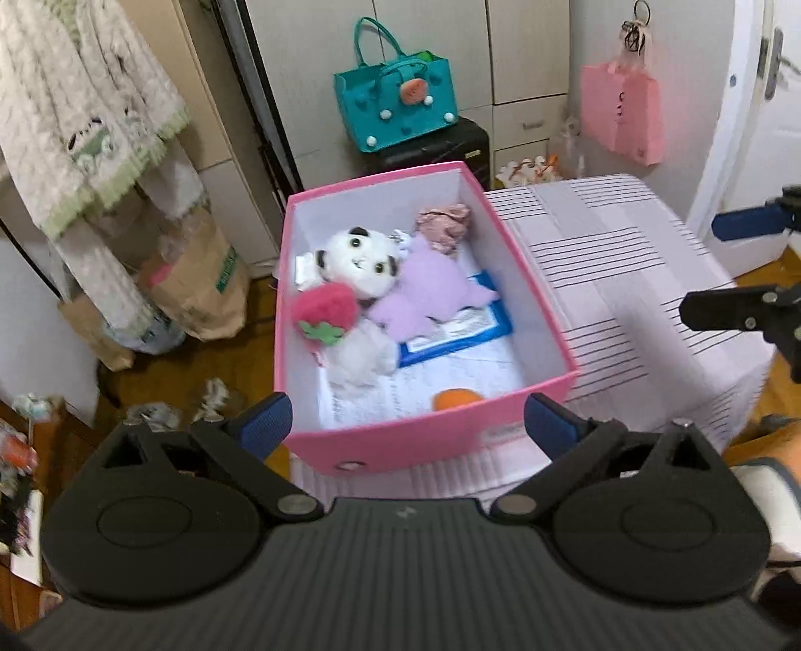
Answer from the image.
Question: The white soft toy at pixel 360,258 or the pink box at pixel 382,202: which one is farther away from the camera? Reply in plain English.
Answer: Checking the white soft toy at pixel 360,258 against the pink box at pixel 382,202, the farther from the camera turns out to be the pink box.

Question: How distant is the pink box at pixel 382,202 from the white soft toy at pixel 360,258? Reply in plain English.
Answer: From the white soft toy at pixel 360,258 to the pink box at pixel 382,202 it is 4.8 in.

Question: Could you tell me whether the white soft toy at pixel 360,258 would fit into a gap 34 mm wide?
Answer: no

